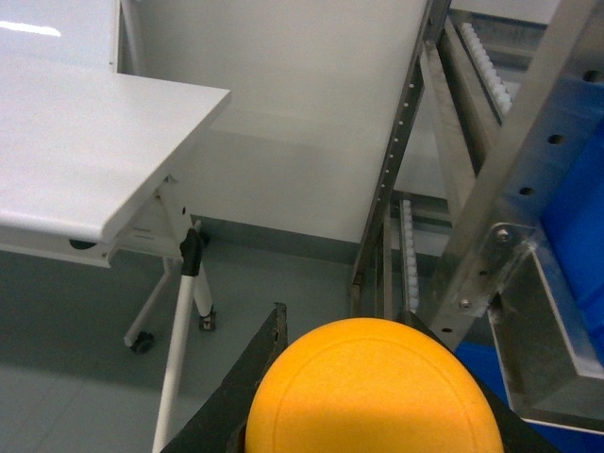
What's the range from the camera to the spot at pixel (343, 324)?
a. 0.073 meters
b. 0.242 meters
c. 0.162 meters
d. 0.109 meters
a. 0.073 meters
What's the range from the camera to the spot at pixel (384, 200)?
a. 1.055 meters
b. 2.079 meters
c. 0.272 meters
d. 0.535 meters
a. 1.055 meters
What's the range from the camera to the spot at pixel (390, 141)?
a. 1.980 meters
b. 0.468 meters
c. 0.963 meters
c. 0.963 meters
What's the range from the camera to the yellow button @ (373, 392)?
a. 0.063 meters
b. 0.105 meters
a. 0.063 meters
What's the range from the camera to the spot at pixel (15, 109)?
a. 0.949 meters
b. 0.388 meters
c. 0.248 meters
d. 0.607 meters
d. 0.607 meters
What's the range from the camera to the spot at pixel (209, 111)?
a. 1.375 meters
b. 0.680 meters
b. 0.680 meters
